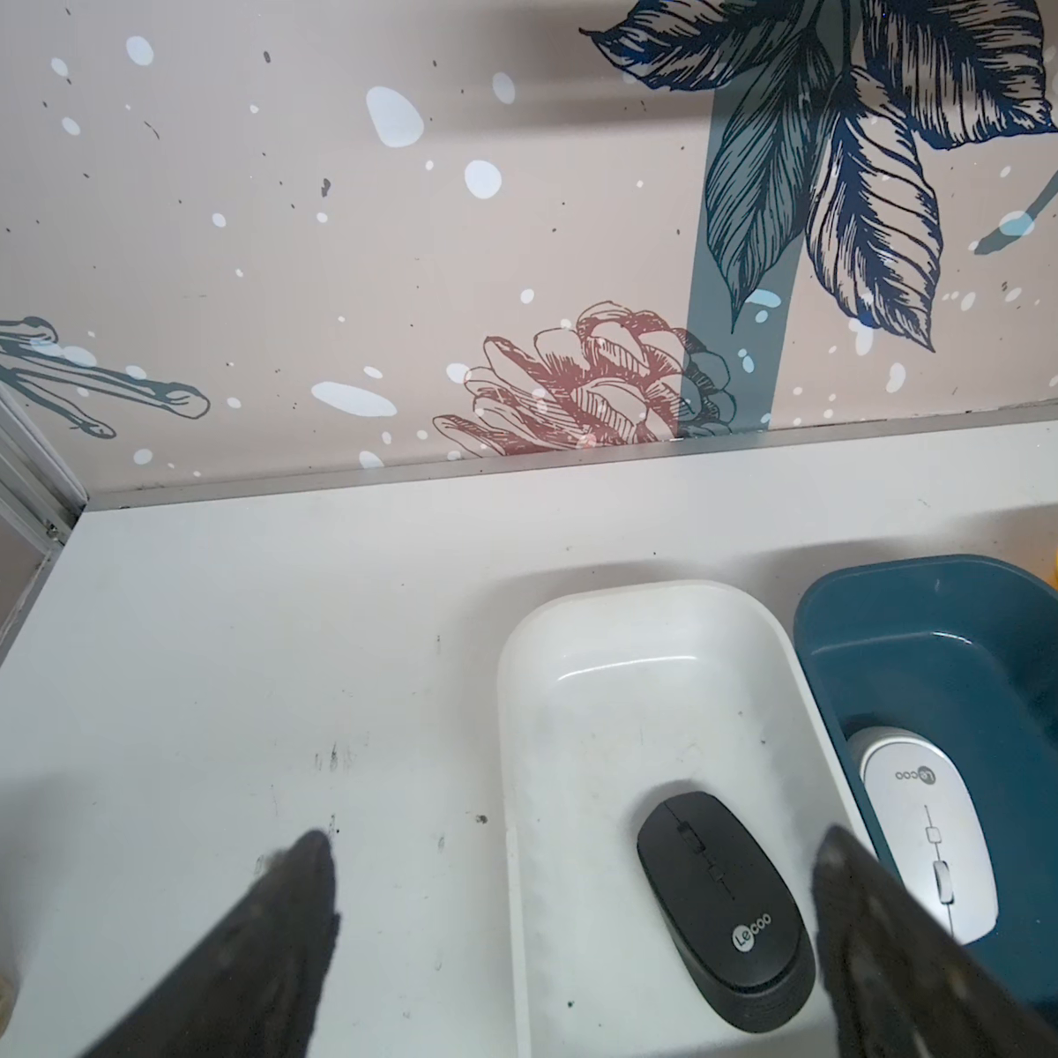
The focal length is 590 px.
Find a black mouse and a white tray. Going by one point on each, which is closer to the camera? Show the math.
Black mouse: pixel (725, 897), depth ≈ 28.3 cm
White tray: pixel (654, 692), depth ≈ 37.8 cm
Compare the depths: 28.3 < 37.8
Closer: black mouse
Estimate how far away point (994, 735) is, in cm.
35.6
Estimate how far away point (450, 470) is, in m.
0.53
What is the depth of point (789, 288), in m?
0.48
